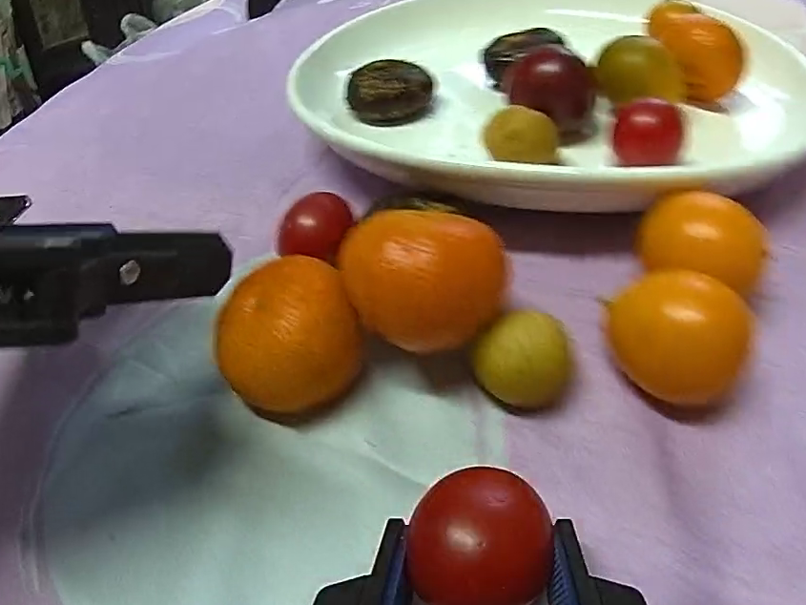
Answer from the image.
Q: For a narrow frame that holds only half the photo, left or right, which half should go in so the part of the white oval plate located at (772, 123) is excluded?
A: left
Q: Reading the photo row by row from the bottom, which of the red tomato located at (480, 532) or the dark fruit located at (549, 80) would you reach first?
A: the red tomato
